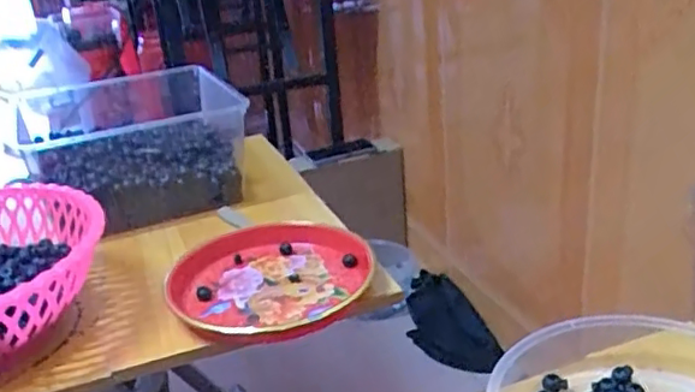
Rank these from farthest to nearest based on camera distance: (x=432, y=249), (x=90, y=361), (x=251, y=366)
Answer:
(x=432, y=249) > (x=251, y=366) > (x=90, y=361)

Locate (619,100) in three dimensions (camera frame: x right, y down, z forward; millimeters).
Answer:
(374, -131, 917)

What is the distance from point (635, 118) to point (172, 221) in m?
0.647

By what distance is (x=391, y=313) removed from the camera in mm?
1489

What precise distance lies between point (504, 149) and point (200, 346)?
830mm

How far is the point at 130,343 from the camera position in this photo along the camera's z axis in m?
0.651

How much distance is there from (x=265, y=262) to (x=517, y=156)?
0.694m

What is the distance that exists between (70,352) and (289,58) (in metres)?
1.791

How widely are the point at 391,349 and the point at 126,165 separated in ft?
2.433

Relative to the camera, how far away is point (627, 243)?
39.77 inches

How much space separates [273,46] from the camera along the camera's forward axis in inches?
87.07

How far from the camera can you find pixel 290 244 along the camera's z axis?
2.612 ft

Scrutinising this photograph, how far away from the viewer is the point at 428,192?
1690 millimetres

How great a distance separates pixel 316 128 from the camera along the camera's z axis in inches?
93.94

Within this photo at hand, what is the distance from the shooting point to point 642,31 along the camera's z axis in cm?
85.3

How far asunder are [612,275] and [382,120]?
37.09 inches

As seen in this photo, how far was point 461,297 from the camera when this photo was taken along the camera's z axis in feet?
4.933

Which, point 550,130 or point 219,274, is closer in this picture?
point 219,274

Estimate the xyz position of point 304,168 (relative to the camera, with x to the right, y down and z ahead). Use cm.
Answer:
(-10.3, -6.6, 161.4)

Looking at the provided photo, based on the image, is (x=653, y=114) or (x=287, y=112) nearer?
(x=653, y=114)

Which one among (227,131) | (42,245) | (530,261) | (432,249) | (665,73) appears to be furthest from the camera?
(432,249)

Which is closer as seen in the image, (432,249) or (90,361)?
(90,361)

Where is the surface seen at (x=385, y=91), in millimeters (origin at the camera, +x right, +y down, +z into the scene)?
(102, -280, 1793)
